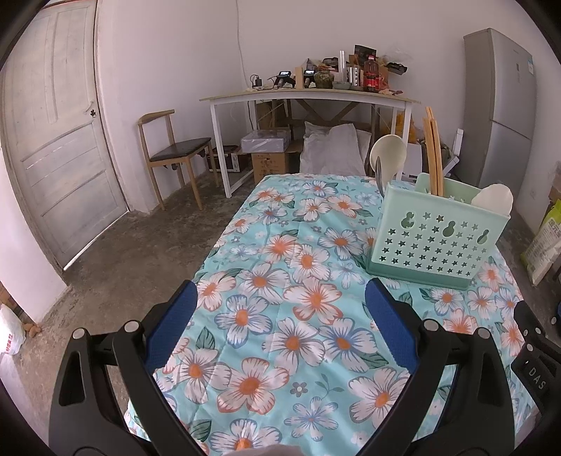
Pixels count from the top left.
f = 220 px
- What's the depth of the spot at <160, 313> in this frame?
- 0.07 meters.
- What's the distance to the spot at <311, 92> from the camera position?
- 0.91 meters.
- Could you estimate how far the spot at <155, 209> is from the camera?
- 1.46 meters.
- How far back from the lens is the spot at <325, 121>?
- 1.74 meters.
